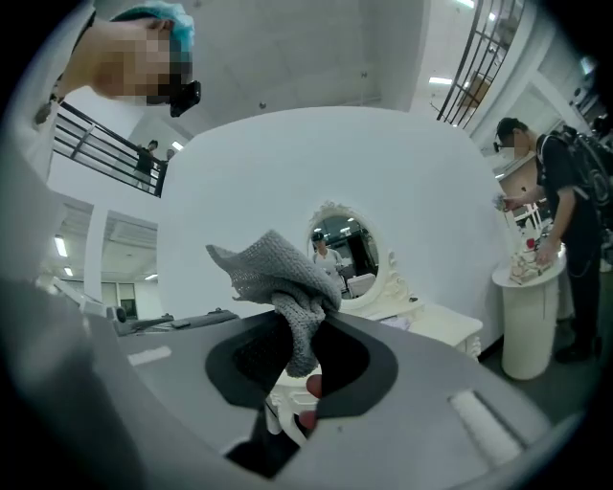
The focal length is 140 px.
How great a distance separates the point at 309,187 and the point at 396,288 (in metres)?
0.89

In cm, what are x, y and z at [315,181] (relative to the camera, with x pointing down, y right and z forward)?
(-42.8, 6.4, 99.5)

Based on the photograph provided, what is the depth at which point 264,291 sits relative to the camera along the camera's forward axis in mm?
94

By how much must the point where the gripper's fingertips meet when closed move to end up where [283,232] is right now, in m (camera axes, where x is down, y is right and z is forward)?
(-0.115, -0.150, 0.889)

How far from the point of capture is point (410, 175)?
853 mm

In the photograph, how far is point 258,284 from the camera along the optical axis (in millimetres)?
93

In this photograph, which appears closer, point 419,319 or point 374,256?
point 419,319

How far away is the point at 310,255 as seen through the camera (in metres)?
0.99

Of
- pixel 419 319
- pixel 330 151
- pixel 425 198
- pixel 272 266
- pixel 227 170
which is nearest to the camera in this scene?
pixel 272 266

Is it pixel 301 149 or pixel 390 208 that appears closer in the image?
pixel 390 208

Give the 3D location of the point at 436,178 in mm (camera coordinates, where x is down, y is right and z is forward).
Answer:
(-462, 956, 807)

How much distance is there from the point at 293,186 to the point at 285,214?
22.5 cm

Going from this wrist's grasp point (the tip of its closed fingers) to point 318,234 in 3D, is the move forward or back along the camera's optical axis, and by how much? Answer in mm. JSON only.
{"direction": "forward", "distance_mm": 888}

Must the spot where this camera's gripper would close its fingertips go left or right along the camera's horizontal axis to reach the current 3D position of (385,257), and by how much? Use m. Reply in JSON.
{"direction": "right", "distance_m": 0.495}

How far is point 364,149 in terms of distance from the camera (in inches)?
37.57

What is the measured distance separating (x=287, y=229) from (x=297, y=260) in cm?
91.1

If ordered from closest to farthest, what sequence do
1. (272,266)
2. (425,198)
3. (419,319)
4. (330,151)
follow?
1. (272,266)
2. (419,319)
3. (425,198)
4. (330,151)

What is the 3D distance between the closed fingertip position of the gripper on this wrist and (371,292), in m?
0.88

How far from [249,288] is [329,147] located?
48.02 inches

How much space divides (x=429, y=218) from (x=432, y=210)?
0.233 feet

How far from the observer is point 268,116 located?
1.24 meters

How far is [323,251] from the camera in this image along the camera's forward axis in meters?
0.98

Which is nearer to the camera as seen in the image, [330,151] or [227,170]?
[330,151]

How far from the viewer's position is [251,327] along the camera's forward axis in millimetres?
69

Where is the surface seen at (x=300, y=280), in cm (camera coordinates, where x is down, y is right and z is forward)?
(2.6, -0.4, 9.2)

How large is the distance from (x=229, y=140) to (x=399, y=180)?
1688 millimetres

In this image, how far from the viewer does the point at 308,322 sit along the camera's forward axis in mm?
83
